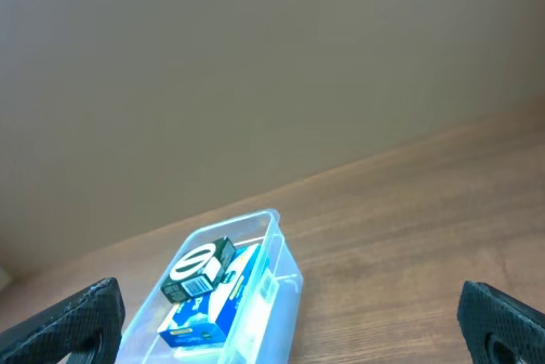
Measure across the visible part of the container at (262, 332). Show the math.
Real span: about 16.4 cm
Edges: (155, 286), (302, 286)
Span in pixels = 302 - 155 = 147 px
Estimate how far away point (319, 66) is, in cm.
58.2
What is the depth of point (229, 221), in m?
0.434
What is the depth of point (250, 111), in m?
0.631
